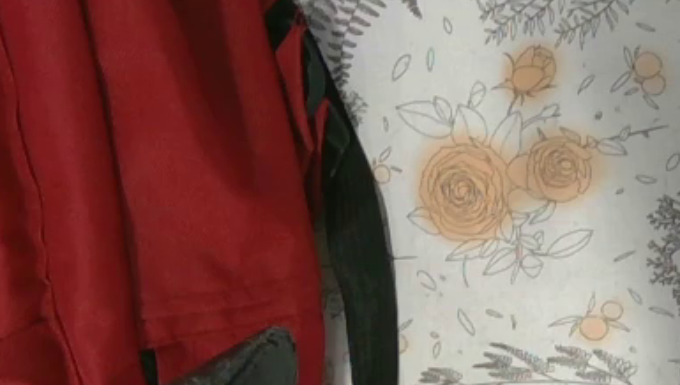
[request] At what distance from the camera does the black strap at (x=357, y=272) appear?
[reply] 33.7 centimetres
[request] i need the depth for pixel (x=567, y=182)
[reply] 29.5 centimetres
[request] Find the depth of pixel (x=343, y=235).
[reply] 33.2 centimetres
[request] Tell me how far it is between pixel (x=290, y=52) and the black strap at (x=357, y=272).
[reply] 9.7 centimetres
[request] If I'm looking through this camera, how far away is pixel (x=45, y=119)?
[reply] 28.8 centimetres
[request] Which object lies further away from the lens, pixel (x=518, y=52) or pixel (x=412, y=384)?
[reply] pixel (x=412, y=384)
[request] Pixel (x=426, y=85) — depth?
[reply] 31.7 centimetres
